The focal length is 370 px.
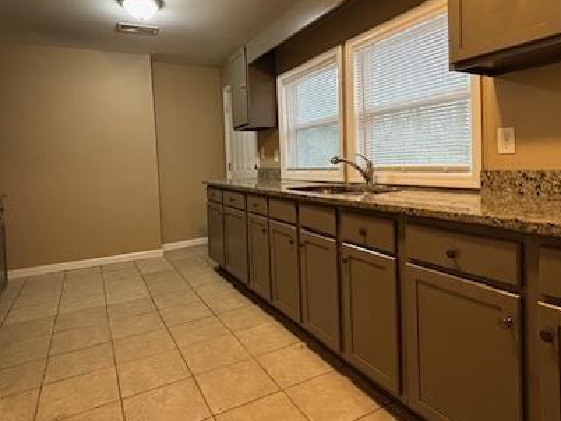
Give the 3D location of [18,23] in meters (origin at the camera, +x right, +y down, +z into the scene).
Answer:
(-2.46, -1.79, 3.36)

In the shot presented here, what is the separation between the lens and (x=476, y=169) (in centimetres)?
187

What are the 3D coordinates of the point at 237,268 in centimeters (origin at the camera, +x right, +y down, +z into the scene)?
(-37, 49, 336)

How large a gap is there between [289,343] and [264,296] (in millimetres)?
510

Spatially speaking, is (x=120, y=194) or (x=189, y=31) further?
(x=120, y=194)

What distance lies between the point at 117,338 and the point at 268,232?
4.12ft

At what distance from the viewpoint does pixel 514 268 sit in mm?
1142

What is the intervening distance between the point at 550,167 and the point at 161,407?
6.91ft

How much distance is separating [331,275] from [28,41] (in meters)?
4.14

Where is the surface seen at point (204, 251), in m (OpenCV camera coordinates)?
(-1.01, 0.52, 5.02)

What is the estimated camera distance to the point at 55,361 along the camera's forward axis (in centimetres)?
238

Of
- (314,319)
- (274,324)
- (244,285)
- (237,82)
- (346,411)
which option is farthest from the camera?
(237,82)

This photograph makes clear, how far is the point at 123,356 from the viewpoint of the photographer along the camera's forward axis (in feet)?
7.89

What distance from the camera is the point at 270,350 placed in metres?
2.37

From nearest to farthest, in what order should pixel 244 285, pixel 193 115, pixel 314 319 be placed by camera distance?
1. pixel 314 319
2. pixel 244 285
3. pixel 193 115

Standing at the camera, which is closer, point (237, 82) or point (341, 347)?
point (341, 347)

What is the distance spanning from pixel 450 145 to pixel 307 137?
5.41 ft

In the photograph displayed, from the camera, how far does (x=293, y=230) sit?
2.36m

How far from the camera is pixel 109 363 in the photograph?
2.33m

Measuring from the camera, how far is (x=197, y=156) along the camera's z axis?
5.29m

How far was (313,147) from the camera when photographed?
3.44m

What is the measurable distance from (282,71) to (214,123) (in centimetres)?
191

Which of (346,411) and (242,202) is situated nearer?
(346,411)
